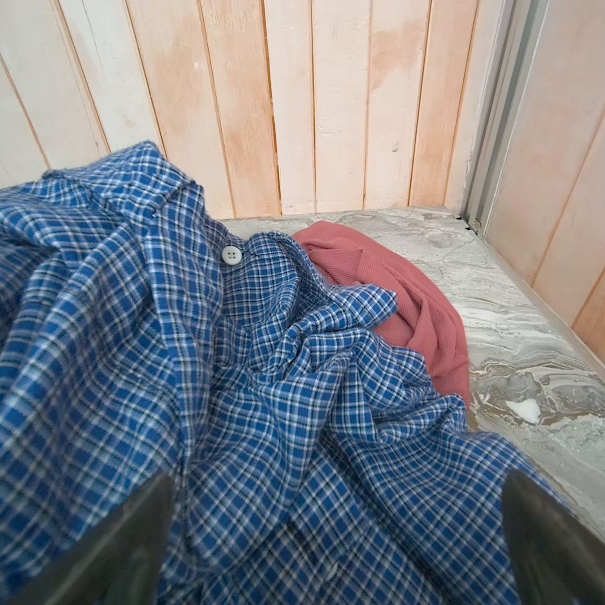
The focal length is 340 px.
the dusty rose cloth at [424, 328] offset from the jaw tips along pointing direction: 0.14m
the dusty rose cloth at [424, 328] lateral offset from jaws: 0.06m right
